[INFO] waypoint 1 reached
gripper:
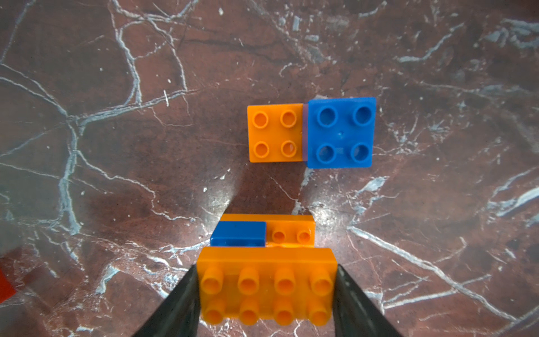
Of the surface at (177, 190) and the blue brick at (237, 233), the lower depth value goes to the blue brick at (237, 233).
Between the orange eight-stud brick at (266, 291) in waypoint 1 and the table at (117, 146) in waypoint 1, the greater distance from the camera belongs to the table.
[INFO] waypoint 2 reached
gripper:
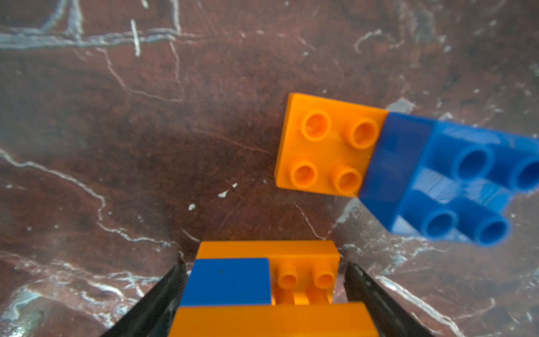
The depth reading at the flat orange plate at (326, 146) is 7 cm.
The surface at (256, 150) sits 8 cm from the camera.
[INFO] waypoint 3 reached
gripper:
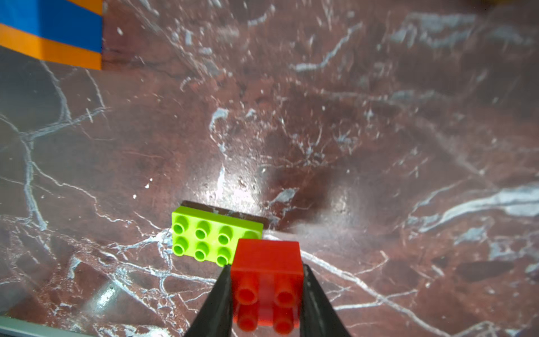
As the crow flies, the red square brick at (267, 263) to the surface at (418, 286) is 12 cm.
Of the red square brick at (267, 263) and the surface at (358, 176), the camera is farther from the surface at (358, 176).
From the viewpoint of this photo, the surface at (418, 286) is 13 cm away.
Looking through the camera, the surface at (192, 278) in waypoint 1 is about 8 cm away.
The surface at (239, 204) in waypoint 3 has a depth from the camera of 13 cm.
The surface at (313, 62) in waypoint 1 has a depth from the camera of 11 cm.
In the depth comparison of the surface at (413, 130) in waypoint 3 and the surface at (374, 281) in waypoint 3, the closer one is the surface at (413, 130) in waypoint 3.
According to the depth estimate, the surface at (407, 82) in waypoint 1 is 11 cm from the camera.
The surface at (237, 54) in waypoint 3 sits 11 cm from the camera.
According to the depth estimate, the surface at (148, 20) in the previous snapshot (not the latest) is 6 cm from the camera.
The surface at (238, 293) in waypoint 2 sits 7 cm from the camera.
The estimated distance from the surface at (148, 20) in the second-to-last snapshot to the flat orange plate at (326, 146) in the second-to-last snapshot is 7 cm.
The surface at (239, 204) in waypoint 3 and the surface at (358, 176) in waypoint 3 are 8 cm apart.
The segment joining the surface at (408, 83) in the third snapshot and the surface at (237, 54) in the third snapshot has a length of 9 cm.
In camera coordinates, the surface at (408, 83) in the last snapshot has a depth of 10 cm.
